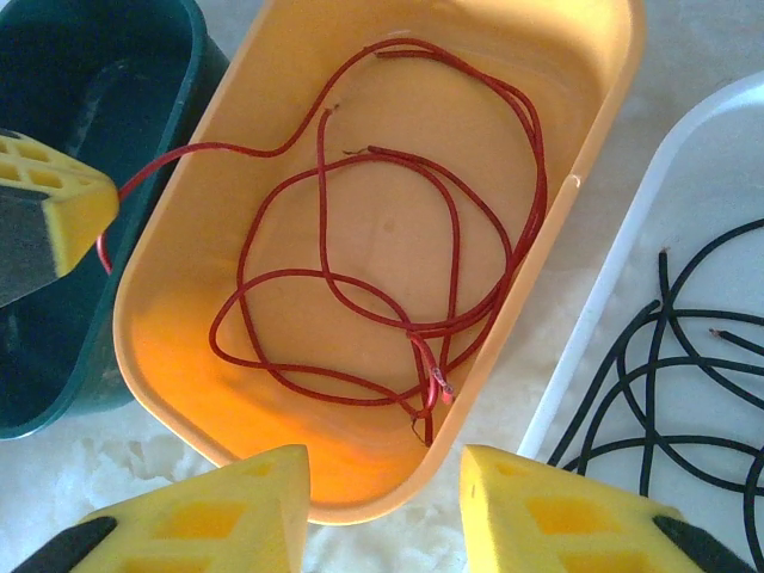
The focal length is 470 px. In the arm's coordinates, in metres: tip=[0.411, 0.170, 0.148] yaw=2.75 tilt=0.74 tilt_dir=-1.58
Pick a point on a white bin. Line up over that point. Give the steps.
White bin: at (597, 299)
Spot straight below the gripper: (450, 439)
Error right in the image ≈ 0.049 m
Error up in the image ≈ 0.045 m
Image right, in the arm's axes = (cos(yaw), sin(yaw)) = (cos(2.75), sin(2.75)) = (-0.924, 0.382)
Image up, in the arm's axes = (-sin(yaw), cos(yaw)) = (-0.382, -0.924)
Move = error right × image right + error up × image up = 0.049 × (-0.924, 0.382) + 0.045 × (-0.382, -0.924) = (-0.062, -0.023) m
Goal = tip + move = (0.411, 0.170) + (-0.062, -0.023) = (0.349, 0.147) m
Distance to move = √((-0.062)² + (-0.023)²) = 0.066 m
Lined up already (within 0.02 m)? 0.066 ≥ 0.02, so no
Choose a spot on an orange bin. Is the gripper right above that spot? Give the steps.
Orange bin: at (239, 406)
Spot straight below the gripper: (450, 439)
Error right in the image ≈ -0.115 m
Error up in the image ≈ 0.010 m
Image right, in the arm's axes = (cos(yaw), sin(yaw)) = (cos(2.75), sin(2.75)) = (-0.924, 0.382)
Image up, in the arm's axes = (-sin(yaw), cos(yaw)) = (-0.382, -0.924)
Move = error right × image right + error up × image up = -0.115 × (-0.924, 0.382) + 0.010 × (-0.382, -0.924) = (0.102, -0.053) m
Goal = tip + move = (0.411, 0.170) + (0.102, -0.053) = (0.513, 0.117) m
Distance to move = √(0.102² + (-0.053)²) = 0.115 m
Lined up (within 0.02 m)? 0.115 ≥ 0.02, so no
